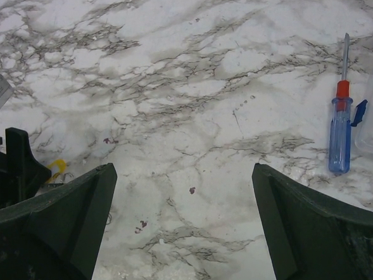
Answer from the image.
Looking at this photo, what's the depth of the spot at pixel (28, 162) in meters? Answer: 0.311
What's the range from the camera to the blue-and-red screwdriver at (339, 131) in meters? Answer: 0.298
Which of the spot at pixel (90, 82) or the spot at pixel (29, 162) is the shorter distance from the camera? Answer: spot at pixel (29, 162)
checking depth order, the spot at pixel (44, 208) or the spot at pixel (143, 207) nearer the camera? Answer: spot at pixel (44, 208)
